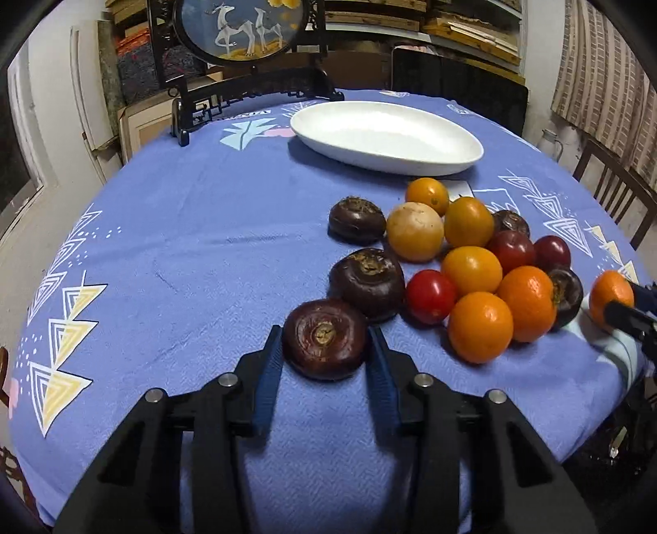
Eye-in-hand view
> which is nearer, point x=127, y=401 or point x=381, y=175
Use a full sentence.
Comparing how far point x=127, y=401 and point x=381, y=175 are from the camera, the nearer is point x=127, y=401.
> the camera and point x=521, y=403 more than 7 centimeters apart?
yep
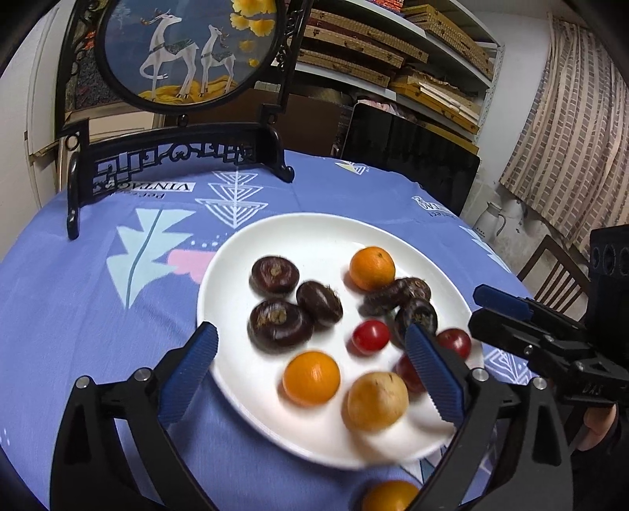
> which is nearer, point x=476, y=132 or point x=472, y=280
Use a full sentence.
Comparing how far point x=476, y=132 and point x=472, y=280 are from the camera, the nearer is point x=472, y=280.
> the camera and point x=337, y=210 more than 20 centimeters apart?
yep
